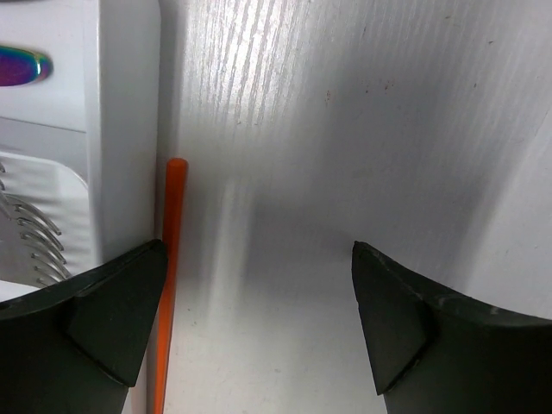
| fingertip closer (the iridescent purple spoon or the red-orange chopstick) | The red-orange chopstick. |
